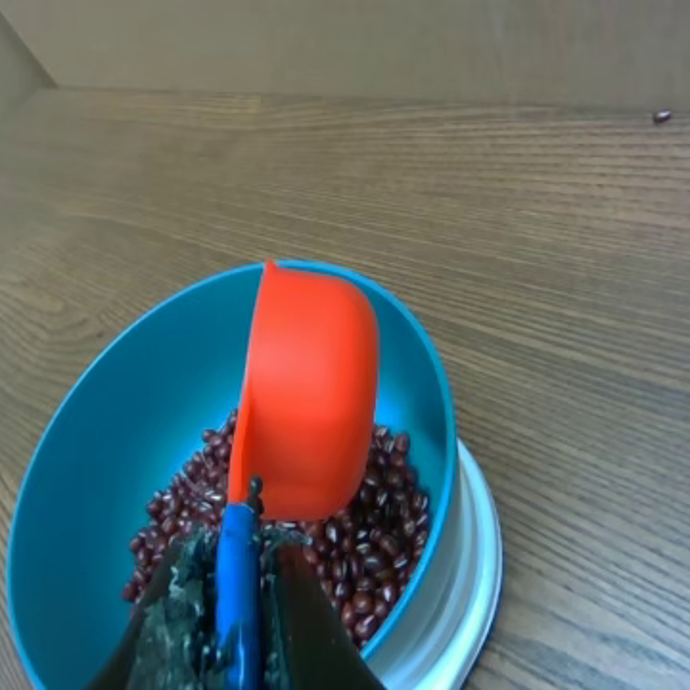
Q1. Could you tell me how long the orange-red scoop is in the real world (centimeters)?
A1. 5.9

